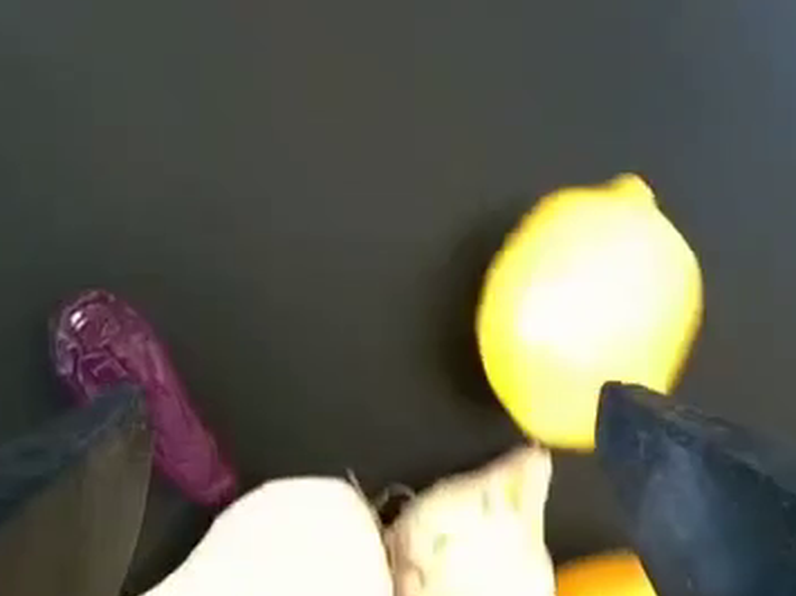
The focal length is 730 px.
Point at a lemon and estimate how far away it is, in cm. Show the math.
Pixel: (588, 312)
Edges: (491, 380), (683, 237)
Size in the image = √((683 − 491)² + (380 − 237)²) = 239 px
Physical size ≈ 5.5 cm
Distance = focal length × physical size ÷ size in the image = 730 × 5.5 ÷ 239 = 16.8 cm
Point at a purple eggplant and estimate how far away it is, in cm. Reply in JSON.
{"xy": [110, 352], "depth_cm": 14.9}
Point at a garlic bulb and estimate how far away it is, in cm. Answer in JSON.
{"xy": [474, 576], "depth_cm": 15.2}
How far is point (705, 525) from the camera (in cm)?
8.0
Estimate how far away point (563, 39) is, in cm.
20.7
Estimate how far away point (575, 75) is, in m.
0.21
